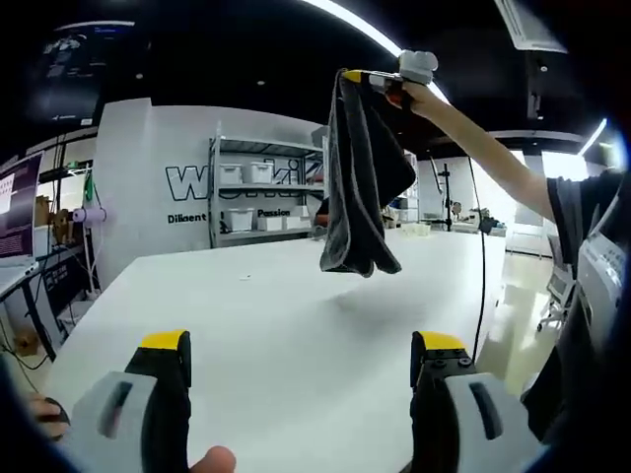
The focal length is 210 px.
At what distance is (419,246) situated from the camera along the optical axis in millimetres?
1042

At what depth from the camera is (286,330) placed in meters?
0.332

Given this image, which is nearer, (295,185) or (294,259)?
(294,259)

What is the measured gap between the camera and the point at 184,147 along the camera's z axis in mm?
2398

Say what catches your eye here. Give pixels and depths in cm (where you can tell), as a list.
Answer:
- white table (266,315): 38.5 cm
- metal shelf (261,192)
- dark grey towel (362,177)

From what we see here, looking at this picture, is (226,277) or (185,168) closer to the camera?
(226,277)

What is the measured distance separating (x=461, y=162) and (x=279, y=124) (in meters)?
5.147

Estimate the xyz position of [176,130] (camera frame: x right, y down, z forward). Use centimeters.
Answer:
(-190.5, -156.8, 225.8)

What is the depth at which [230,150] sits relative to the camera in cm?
266.1

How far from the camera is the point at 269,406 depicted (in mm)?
169

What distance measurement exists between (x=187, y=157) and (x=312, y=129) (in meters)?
2.406

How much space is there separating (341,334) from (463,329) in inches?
8.86

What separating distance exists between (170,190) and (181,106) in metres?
1.321

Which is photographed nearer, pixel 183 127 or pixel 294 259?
pixel 294 259

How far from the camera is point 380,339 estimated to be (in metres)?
0.291

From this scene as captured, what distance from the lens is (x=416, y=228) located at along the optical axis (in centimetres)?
148.8

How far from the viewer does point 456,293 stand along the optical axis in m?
0.413

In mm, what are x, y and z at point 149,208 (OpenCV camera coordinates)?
(-2136, -411, 2166)
